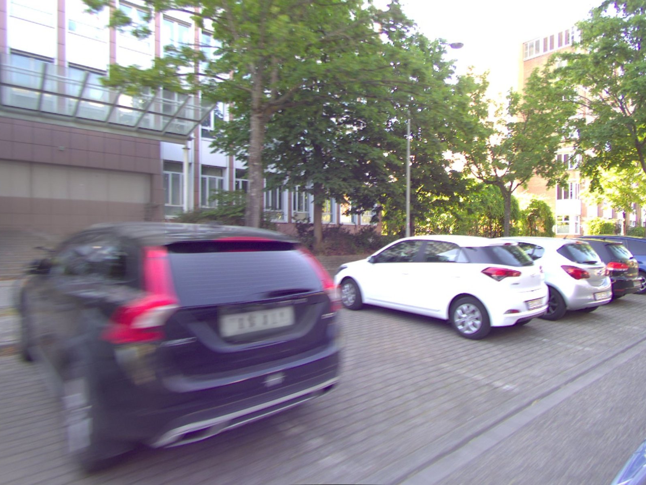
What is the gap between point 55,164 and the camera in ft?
57.6

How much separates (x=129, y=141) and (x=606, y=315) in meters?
19.1

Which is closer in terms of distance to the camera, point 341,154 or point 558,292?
point 558,292

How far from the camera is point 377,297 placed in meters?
7.32

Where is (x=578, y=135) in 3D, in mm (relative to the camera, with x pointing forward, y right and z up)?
(15392, 10104, 4068)

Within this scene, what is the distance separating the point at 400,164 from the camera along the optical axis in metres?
16.5

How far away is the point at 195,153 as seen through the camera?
67.8 feet

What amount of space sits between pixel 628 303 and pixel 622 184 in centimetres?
2247

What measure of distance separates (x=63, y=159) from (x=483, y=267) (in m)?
17.9

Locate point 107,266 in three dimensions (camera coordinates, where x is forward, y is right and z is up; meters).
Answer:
(2.77, -1.45, -0.15)

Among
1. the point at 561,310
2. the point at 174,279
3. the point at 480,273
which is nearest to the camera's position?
the point at 174,279

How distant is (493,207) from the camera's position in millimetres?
30688

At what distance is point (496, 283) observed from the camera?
221 inches

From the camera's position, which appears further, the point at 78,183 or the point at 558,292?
the point at 78,183

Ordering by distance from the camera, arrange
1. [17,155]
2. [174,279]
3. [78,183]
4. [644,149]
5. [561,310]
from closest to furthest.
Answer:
[174,279] → [561,310] → [644,149] → [17,155] → [78,183]

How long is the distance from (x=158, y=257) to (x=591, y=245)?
8072 millimetres

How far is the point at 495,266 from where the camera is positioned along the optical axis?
5.66 metres

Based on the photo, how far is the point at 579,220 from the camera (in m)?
43.3

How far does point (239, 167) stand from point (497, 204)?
20.1m

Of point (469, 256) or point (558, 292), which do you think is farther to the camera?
point (558, 292)

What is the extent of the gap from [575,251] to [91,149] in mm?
18650

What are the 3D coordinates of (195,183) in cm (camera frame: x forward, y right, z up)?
(2068, -648, 291)

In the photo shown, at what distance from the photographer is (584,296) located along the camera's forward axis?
22.6 ft
